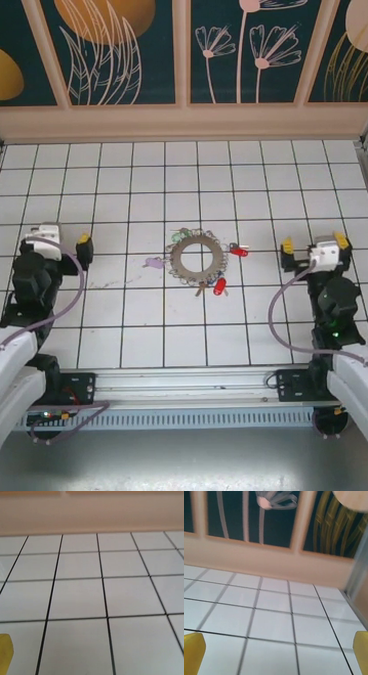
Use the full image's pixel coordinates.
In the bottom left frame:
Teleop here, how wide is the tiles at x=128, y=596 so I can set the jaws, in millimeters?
93 millimeters.
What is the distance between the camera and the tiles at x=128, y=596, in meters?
0.324 meters.
